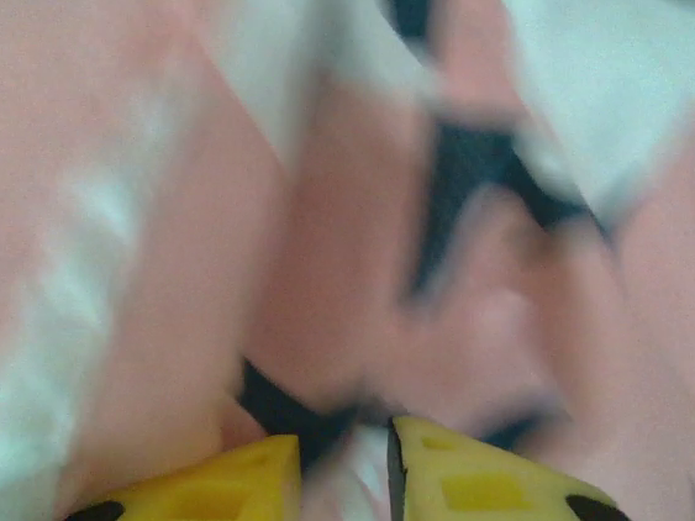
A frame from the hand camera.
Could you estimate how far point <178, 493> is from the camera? About 6.8 centimetres
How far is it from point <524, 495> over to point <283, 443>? About 3.8 centimetres
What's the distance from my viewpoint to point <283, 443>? About 8.1 centimetres
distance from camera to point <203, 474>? About 7.1 centimetres
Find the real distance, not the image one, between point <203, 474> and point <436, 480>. About 3.4 centimetres
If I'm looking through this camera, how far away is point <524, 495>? About 6.5 centimetres
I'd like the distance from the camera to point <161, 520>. About 6.0 centimetres
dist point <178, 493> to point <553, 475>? About 5.3 centimetres
